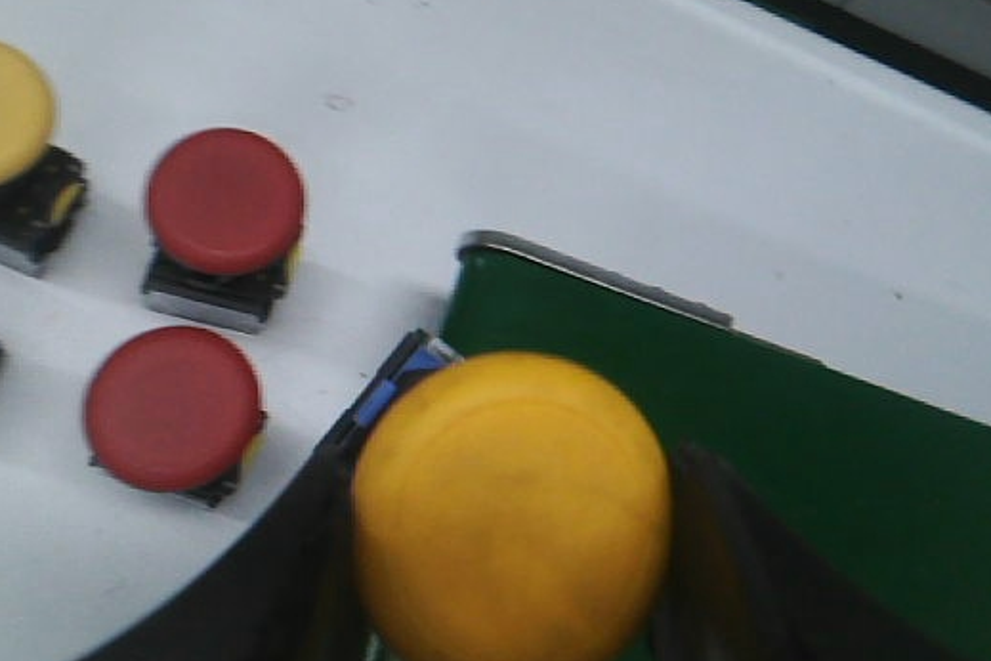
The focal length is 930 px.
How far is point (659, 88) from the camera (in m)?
0.375
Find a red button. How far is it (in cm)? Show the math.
Pixel: (226, 190)
Edges: (147, 201), (304, 201)
Size in the image = 304 − 147 = 157 px
Real size ≈ 3.7 cm
Depth = focal length × real size ÷ size in the image = 930 × 3.7 ÷ 157 = 21.9 cm
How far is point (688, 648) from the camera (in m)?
0.107
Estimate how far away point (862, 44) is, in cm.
41.5
